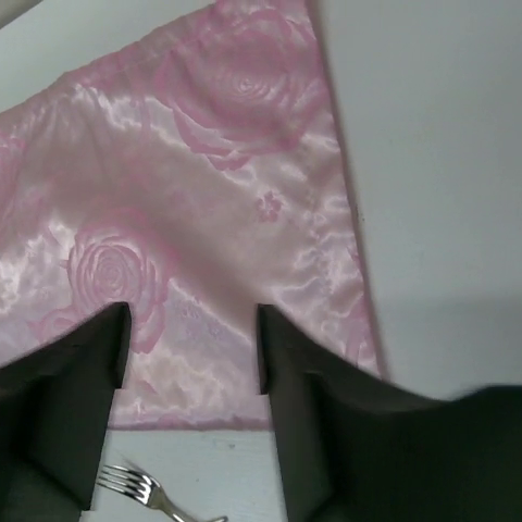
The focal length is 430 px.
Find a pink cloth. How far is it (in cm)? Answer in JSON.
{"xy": [169, 182], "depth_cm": 39.7}
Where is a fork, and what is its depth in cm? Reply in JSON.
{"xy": [135, 484], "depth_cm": 39.1}
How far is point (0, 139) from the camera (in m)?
0.526
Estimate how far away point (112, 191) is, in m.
0.428
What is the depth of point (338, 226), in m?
0.317
